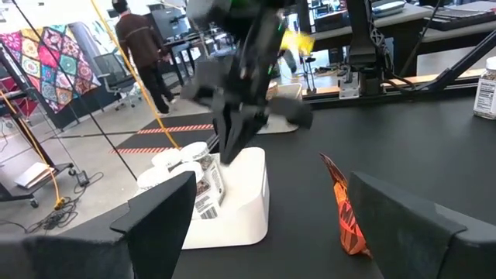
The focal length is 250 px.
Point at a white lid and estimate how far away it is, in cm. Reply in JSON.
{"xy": [195, 150], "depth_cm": 38.8}
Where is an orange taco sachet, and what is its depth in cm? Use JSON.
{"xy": [353, 244], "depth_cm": 28.5}
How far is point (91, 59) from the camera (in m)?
4.628
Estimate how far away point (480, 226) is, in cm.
6.1
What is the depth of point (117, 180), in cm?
238.9
